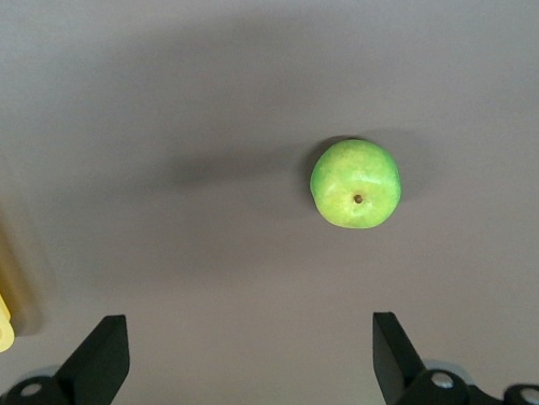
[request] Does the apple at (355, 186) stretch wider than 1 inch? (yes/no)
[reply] yes
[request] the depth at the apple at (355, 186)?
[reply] roughly 0.361 meters
